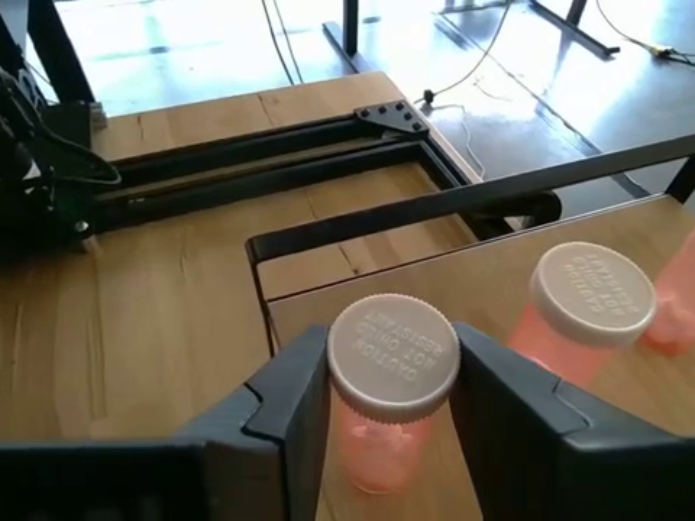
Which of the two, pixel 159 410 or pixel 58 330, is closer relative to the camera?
pixel 159 410

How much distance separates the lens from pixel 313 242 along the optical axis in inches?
6.24

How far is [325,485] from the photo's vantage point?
135 millimetres

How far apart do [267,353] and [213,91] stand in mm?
2244

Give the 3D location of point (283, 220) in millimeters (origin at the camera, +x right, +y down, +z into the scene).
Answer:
(-57, -36, 420)

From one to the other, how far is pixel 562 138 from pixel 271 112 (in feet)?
6.05

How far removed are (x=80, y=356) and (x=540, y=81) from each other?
249.1 cm

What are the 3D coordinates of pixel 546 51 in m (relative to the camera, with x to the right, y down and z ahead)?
(1.087, -1.144, 2.545)

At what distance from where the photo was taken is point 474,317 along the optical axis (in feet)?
0.57

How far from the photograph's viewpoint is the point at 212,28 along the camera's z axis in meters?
2.77

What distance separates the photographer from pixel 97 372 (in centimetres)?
31.7

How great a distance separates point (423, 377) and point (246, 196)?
14.65 inches

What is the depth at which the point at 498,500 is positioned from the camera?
7.8cm

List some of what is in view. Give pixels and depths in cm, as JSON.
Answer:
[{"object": "cap", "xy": [393, 356], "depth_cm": 9.2}]

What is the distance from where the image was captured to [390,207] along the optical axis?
0.16 metres

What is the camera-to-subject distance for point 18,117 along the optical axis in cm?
33.3

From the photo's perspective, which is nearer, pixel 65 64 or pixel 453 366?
pixel 453 366

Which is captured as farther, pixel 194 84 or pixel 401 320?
pixel 194 84
